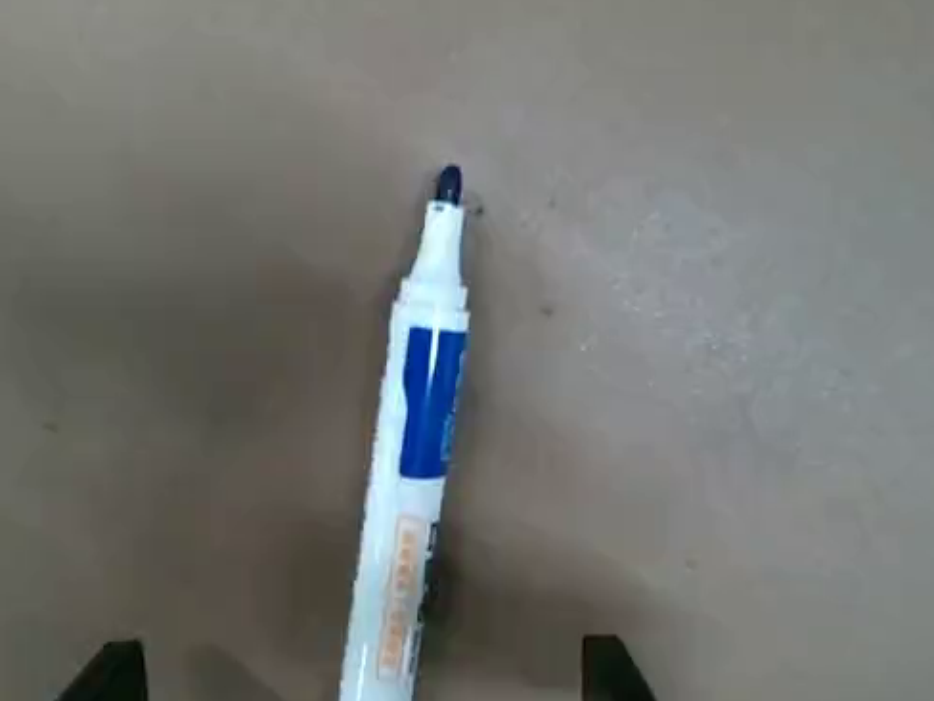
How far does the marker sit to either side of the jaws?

Right by 0.3in

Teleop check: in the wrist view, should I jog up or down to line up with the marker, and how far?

Up by 1.5in

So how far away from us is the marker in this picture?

5.5in

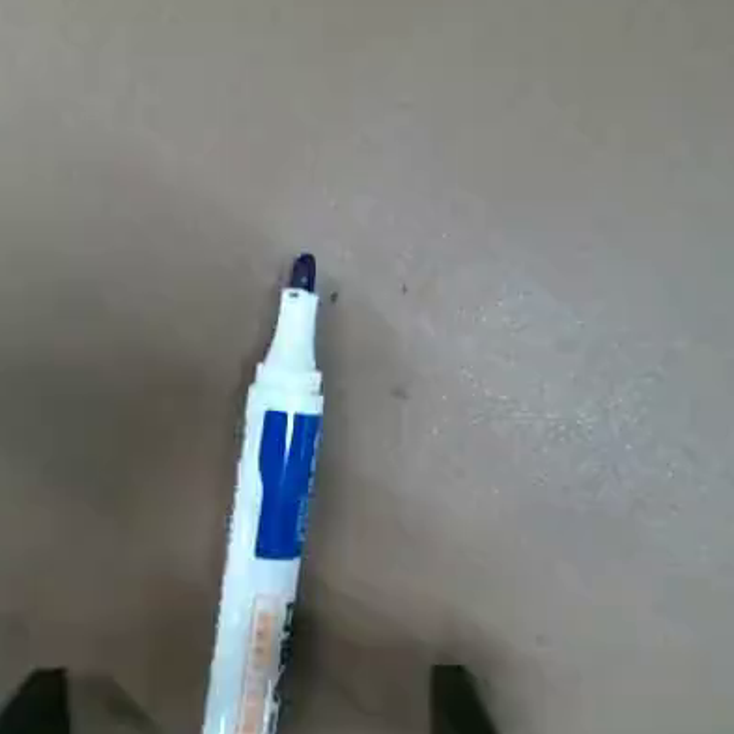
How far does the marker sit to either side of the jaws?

Right by 0.1in

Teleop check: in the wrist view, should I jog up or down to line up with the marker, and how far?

Up by 1.0in

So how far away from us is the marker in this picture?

5.5in

